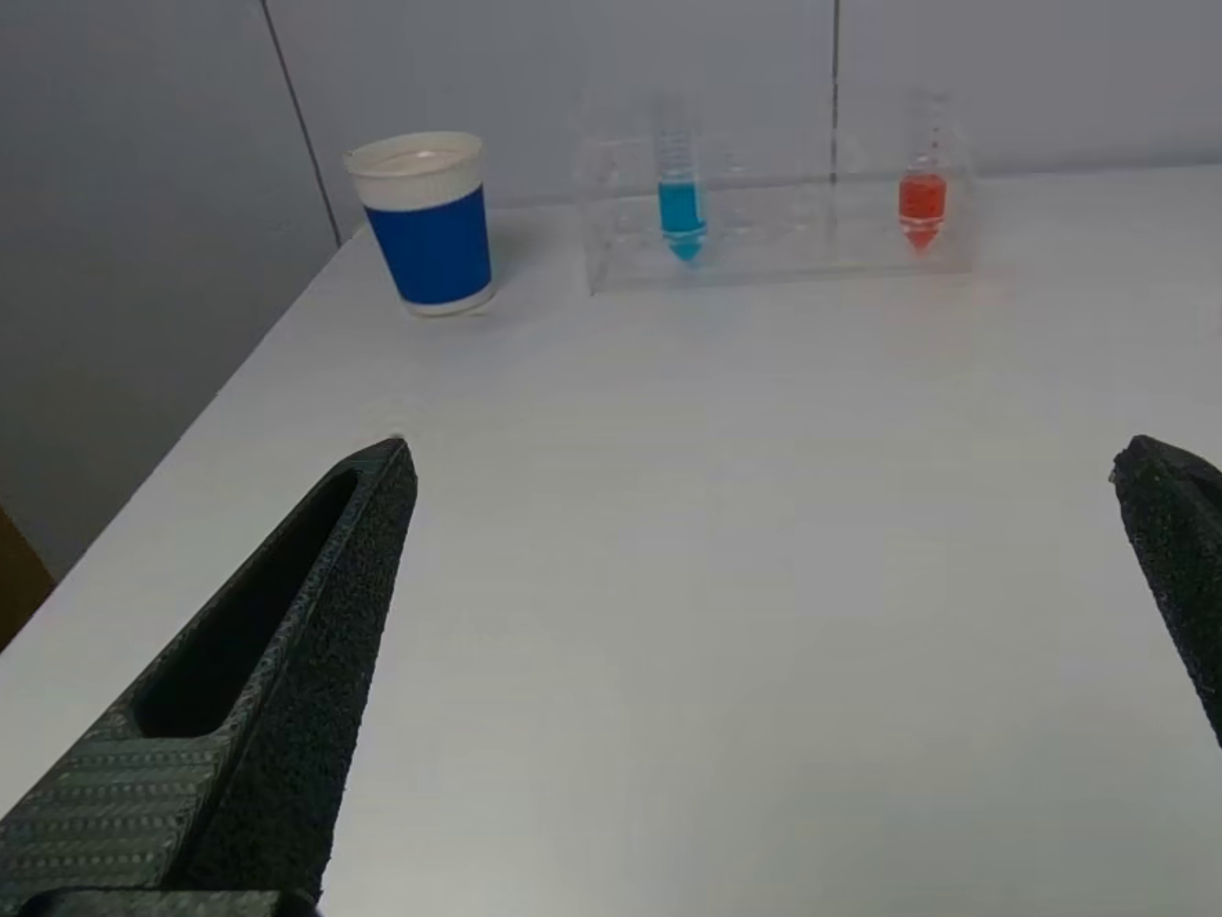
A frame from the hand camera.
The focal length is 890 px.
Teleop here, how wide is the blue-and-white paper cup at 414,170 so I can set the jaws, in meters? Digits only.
0.063

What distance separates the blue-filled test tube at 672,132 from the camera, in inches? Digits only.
27.0

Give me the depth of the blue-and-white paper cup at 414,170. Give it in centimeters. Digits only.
49.8

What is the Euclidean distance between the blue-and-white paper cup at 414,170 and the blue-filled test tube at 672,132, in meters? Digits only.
0.254

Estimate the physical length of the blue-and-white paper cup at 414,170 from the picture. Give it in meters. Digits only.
0.115

